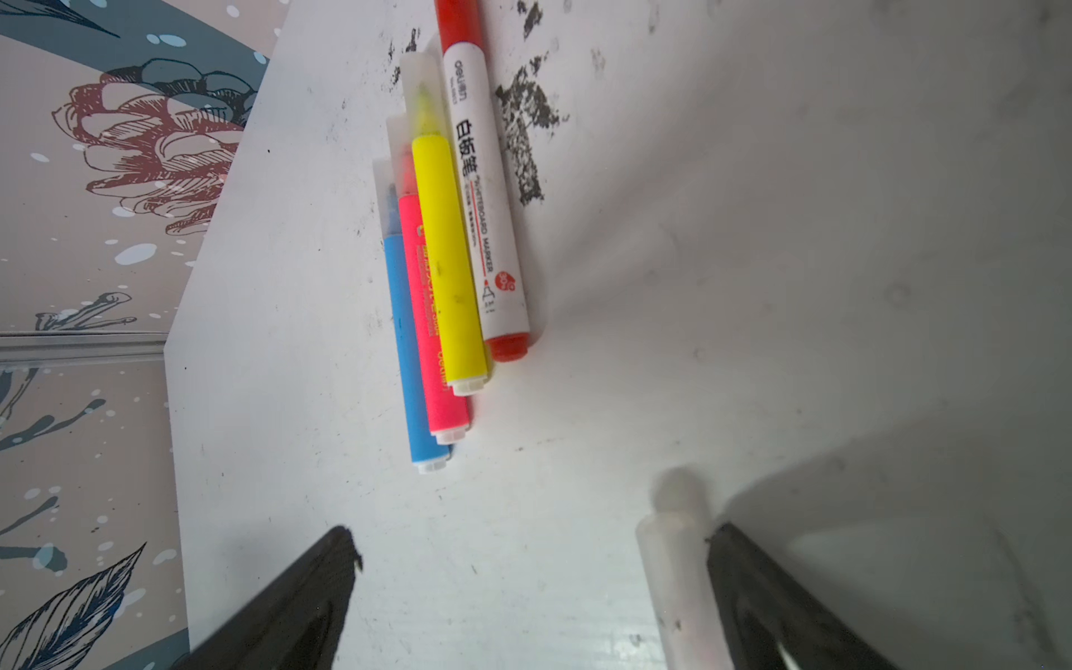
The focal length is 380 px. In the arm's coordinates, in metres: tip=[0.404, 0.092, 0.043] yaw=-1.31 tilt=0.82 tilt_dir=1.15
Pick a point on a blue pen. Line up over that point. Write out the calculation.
Blue pen: at (430, 454)
Spot straight below the gripper: (596, 500)
Gap right in the image ≈ -0.073 m
Gap up in the image ≈ 0.002 m
Image right, in the arm's axes = (cos(yaw), sin(yaw)) = (cos(-1.31), sin(-1.31)) = (0.258, -0.966)
Image up, in the arm's axes = (-sin(yaw), cos(yaw)) = (0.966, 0.258)
Move = gap right × image right + gap up × image up = -0.073 × (0.258, -0.966) + 0.002 × (0.966, 0.258) = (-0.017, 0.071) m
Target = tip + move = (0.404, 0.092) + (-0.017, 0.071) = (0.387, 0.163) m
Distance to move = √((-0.017)² + 0.071²) = 0.073 m
Lined up before moving (within 0.02 m)? 0.073 ≥ 0.02, so no
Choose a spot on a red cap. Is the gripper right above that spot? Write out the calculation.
Red cap: at (508, 347)
Spot straight below the gripper: (596, 500)
Gap right in the image ≈ -0.026 m
Gap up in the image ≈ 0.045 m
Image right, in the arm's axes = (cos(yaw), sin(yaw)) = (cos(-1.31), sin(-1.31)) = (0.258, -0.966)
Image up, in the arm's axes = (-sin(yaw), cos(yaw)) = (0.966, 0.258)
Move = gap right × image right + gap up × image up = -0.026 × (0.258, -0.966) + 0.045 × (0.966, 0.258) = (0.037, 0.037) m
Target = tip + move = (0.404, 0.092) + (0.037, 0.037) = (0.441, 0.129) m
Distance to move = √(0.037² + 0.037²) = 0.052 m
Lined up (within 0.02 m)? 0.052 ≥ 0.02, so no
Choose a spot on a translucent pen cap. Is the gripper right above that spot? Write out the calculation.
Translucent pen cap: at (422, 80)
Spot straight below the gripper: (596, 500)
Gap right in the image ≈ -0.077 m
Gap up in the image ≈ 0.151 m
Image right, in the arm's axes = (cos(yaw), sin(yaw)) = (cos(-1.31), sin(-1.31)) = (0.258, -0.966)
Image up, in the arm's axes = (-sin(yaw), cos(yaw)) = (0.966, 0.258)
Move = gap right × image right + gap up × image up = -0.077 × (0.258, -0.966) + 0.151 × (0.966, 0.258) = (0.126, 0.113) m
Target = tip + move = (0.404, 0.092) + (0.126, 0.113) = (0.530, 0.205) m
Distance to move = √(0.126² + 0.113²) = 0.169 m
Lined up (within 0.02 m)? 0.169 ≥ 0.02, so no
